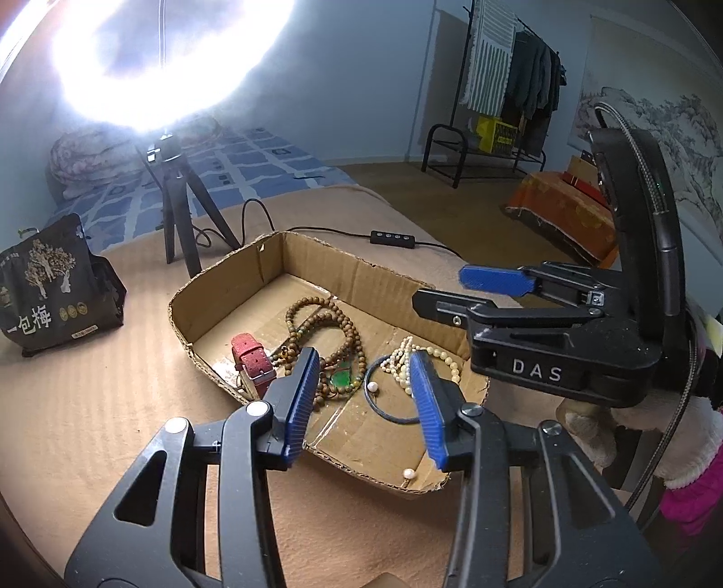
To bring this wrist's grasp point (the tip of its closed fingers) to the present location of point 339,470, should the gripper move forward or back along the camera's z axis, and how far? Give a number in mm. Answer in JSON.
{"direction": "forward", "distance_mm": 49}

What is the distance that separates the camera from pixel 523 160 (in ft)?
6.79

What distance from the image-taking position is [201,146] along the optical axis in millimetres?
816

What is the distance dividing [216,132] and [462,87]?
147.7 cm

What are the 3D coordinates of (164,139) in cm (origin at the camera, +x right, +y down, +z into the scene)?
(-21.0, -15.4, 20.9)

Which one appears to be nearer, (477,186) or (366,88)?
(366,88)

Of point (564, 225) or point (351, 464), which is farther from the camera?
point (564, 225)

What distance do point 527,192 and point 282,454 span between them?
1661mm

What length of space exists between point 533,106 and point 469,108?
0.60 meters

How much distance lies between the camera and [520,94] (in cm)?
145.1

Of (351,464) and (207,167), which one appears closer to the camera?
(351,464)

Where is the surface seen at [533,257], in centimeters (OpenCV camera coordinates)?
(81.5, -13.6, 114.5)

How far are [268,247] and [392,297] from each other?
150 millimetres

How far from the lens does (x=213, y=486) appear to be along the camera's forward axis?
5.82 inches

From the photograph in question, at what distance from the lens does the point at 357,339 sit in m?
0.27

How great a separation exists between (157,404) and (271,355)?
0.416ft

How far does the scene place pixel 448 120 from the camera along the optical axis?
193.3 cm

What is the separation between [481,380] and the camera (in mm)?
194

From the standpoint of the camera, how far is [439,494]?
16.8cm

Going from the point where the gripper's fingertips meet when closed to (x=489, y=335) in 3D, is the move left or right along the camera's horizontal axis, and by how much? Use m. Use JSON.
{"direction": "right", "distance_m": 0.050}

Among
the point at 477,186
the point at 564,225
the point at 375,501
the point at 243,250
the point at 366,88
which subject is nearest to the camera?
the point at 375,501

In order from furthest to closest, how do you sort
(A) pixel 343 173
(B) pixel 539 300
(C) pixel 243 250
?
(B) pixel 539 300
(A) pixel 343 173
(C) pixel 243 250

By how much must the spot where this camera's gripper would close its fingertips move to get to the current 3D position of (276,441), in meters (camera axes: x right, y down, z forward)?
(-0.025, 0.010, -0.062)

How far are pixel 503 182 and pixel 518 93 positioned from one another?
2.597ft

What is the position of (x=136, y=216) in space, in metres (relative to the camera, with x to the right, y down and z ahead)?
(-0.506, -0.154, 0.455)

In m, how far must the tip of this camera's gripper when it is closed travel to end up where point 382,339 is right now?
0.15

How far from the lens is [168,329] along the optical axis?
0.25 meters
